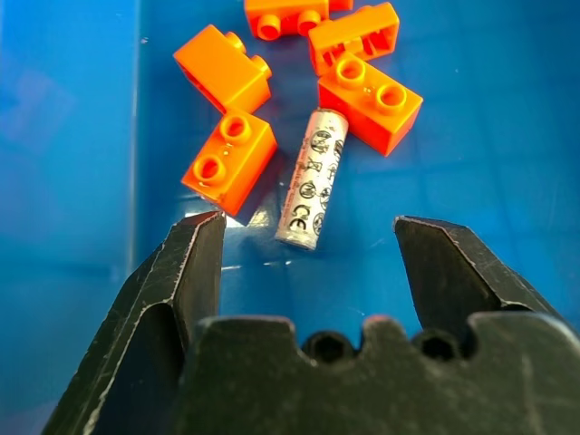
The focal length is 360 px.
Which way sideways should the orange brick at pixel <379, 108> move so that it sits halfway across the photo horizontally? left
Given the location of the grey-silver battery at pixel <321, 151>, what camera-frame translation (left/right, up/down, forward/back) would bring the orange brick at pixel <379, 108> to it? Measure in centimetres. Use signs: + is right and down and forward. (-2.0, 1.4, 0.6)
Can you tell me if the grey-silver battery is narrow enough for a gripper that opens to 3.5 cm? yes
